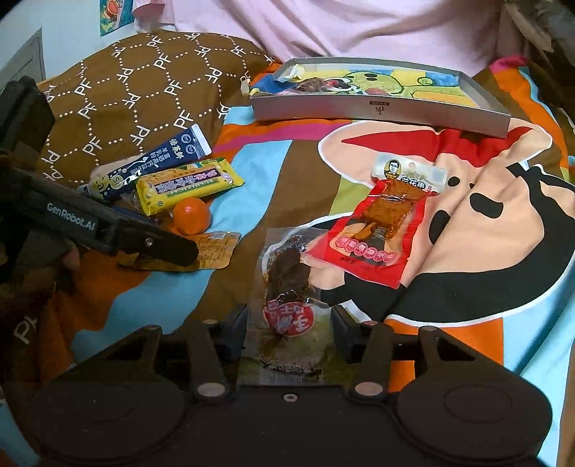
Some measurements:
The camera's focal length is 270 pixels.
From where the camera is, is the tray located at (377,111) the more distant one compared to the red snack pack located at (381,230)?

yes

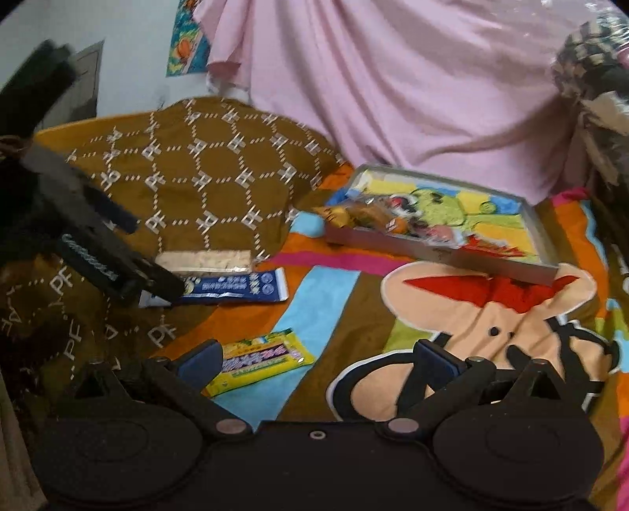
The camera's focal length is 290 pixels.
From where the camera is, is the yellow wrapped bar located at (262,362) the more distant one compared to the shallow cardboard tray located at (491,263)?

no

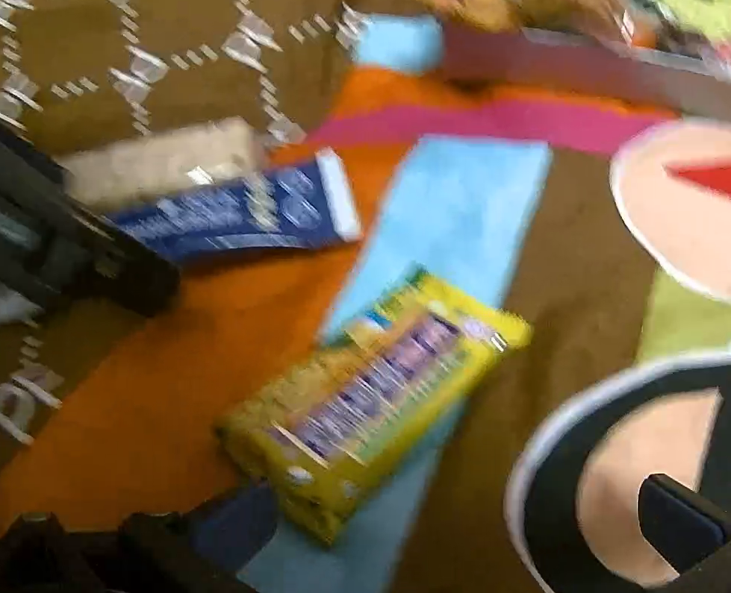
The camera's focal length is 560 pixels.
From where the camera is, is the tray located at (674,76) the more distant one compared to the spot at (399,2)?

no

